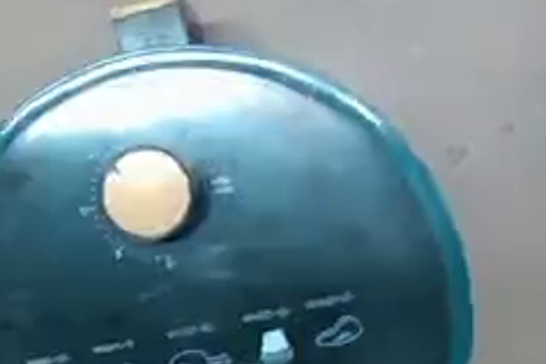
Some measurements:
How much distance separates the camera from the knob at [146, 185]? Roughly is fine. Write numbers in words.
thirty-one centimetres

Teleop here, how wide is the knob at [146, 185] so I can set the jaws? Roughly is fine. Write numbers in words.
three centimetres

